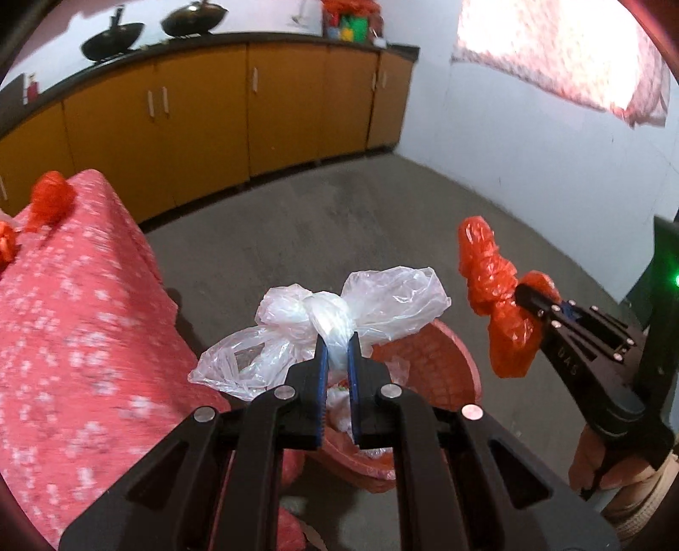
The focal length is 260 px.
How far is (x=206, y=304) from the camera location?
28.71 inches

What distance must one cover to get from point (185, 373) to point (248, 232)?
835 millimetres

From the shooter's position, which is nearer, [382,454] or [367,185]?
[382,454]

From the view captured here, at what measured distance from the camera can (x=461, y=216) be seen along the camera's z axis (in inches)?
49.33

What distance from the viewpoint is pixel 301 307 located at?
125 mm

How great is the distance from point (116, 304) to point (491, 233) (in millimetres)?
302

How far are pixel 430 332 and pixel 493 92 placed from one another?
1548mm

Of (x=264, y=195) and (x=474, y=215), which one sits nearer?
(x=264, y=195)

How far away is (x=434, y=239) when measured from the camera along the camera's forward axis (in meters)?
1.076

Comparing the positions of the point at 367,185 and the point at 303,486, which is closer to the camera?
the point at 303,486

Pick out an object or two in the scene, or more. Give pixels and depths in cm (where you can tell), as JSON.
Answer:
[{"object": "knotted clear plastic bag", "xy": [374, 305]}, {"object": "red flowered cloth", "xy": [76, 305]}, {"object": "red waste basket", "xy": [446, 360], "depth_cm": 41.0}]

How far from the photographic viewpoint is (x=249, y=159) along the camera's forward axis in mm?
1096

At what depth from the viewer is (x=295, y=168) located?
1413 millimetres

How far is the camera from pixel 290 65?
2.893ft

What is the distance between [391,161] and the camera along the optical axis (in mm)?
1683

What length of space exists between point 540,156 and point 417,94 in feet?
3.019

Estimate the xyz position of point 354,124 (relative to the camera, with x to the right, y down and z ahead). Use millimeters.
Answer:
(91, -902, 1380)

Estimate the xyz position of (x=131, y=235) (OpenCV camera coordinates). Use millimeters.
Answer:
(-448, -86, 429)
